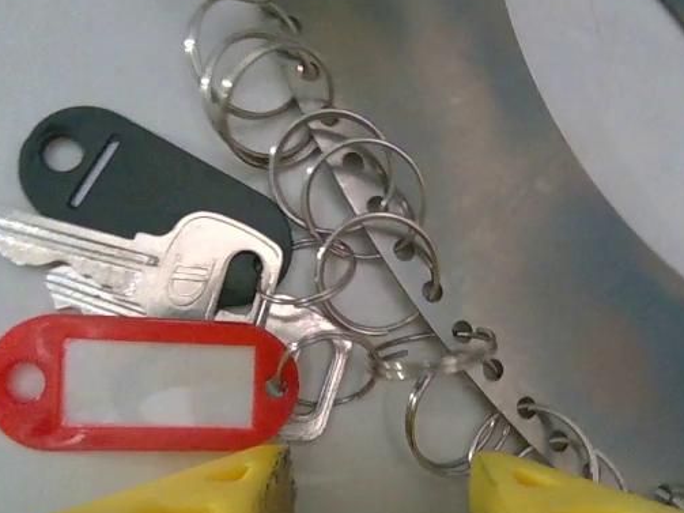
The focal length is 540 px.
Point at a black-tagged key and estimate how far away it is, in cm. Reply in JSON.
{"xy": [146, 181], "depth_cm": 9.3}
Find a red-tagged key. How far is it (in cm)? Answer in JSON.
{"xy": [132, 389], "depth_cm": 8.7}
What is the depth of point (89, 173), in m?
0.091
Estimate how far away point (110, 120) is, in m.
0.093
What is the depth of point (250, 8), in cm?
10.3
